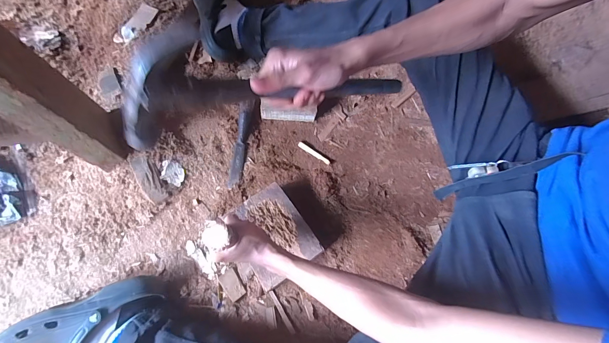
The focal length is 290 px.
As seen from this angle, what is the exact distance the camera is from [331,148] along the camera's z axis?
71.6 centimetres

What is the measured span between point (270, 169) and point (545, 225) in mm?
499

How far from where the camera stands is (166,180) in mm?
657

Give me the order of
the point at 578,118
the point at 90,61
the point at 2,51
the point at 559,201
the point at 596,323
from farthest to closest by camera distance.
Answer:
the point at 90,61 > the point at 578,118 > the point at 2,51 > the point at 559,201 > the point at 596,323

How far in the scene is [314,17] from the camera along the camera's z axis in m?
0.635

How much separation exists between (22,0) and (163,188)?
0.829 m

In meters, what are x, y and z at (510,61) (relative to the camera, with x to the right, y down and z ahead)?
(0.533, -0.283, 0.759)

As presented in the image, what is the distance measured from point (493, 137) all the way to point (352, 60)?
0.312m

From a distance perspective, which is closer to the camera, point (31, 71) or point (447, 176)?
point (31, 71)

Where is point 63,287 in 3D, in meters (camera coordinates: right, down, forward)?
(-0.516, 0.249, 0.630)

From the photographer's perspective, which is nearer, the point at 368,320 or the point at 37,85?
the point at 368,320

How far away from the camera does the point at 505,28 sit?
1.252 feet

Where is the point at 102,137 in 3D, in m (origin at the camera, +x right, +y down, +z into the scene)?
(-0.397, -0.068, 0.577)

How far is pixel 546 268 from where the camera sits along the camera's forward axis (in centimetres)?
37.2

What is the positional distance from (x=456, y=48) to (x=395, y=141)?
0.331 meters

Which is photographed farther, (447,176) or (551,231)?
(447,176)

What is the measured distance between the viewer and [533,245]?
1.275ft

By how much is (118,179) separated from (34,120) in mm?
217

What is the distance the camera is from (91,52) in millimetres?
841

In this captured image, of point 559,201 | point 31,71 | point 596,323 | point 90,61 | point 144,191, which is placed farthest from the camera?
point 90,61

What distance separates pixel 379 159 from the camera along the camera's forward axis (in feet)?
2.298

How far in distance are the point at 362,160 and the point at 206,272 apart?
1.414ft

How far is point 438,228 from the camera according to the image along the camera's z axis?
2.076ft
